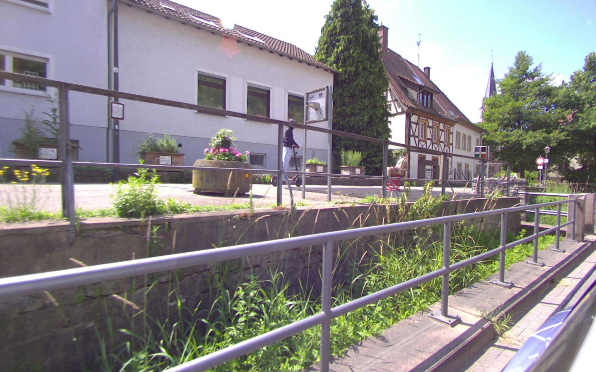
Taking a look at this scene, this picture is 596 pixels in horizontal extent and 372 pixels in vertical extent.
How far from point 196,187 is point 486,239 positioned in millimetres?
6203

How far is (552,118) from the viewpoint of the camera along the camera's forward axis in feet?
106

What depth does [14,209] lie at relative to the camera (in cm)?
223

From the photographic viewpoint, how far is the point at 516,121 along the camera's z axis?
35306 millimetres

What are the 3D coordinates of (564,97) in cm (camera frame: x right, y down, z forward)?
(2966, -898, 3382)

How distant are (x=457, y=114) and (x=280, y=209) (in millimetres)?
29448

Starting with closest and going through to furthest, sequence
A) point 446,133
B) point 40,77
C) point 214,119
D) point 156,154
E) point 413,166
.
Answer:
1. point 40,77
2. point 156,154
3. point 214,119
4. point 413,166
5. point 446,133

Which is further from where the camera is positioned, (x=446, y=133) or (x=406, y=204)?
(x=446, y=133)

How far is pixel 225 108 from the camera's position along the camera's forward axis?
3013 millimetres

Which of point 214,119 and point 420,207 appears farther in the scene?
point 214,119

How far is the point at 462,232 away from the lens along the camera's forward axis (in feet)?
19.3

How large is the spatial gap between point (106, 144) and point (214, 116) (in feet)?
14.8

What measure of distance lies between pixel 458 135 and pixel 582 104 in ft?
56.8

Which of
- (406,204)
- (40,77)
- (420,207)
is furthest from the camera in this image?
(406,204)

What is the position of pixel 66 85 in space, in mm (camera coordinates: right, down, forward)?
(-1648, -676, 2230)

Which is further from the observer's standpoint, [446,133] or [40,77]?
[446,133]

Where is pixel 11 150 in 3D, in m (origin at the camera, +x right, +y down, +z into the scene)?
(-6.07, -0.67, 6.62)

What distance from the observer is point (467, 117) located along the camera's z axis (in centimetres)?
3451

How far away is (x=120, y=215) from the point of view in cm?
254

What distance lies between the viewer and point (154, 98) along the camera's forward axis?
8.71ft

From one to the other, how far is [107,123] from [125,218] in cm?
1086

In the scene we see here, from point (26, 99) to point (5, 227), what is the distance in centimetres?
1083

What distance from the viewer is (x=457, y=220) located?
6182 millimetres
